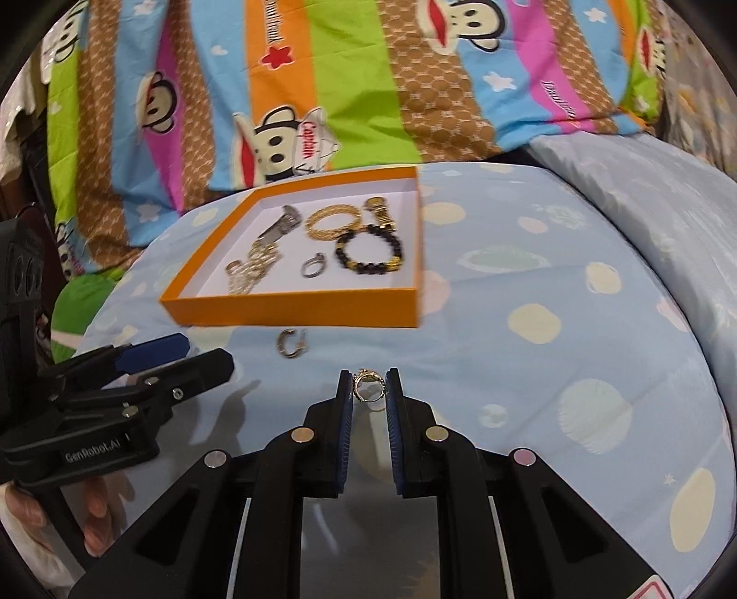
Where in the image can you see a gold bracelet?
[331, 222]

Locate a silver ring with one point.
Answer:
(314, 267)

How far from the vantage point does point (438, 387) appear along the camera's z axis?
14.1cm

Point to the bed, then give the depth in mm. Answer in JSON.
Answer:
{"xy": [529, 391], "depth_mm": 128}

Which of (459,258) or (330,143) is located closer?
(459,258)

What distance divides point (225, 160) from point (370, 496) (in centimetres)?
59.9

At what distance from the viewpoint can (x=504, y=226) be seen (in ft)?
0.756

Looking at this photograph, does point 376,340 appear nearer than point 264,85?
Yes

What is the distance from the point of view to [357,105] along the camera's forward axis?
0.413 m

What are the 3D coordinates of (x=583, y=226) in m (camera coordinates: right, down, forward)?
(0.212, -0.084, 0.217)

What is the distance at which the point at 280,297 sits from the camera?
166mm

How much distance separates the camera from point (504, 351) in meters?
0.148

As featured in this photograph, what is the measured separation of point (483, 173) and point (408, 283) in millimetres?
238

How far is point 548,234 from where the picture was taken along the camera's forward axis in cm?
21.5

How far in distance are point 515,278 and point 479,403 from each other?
0.100m

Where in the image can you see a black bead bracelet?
(371, 253)

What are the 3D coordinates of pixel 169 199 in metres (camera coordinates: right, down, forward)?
(-0.477, -0.263, 0.518)

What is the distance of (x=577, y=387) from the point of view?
12.1 cm

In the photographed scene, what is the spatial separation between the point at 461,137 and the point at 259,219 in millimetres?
332

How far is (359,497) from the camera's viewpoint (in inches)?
4.27

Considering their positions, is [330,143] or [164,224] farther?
[164,224]
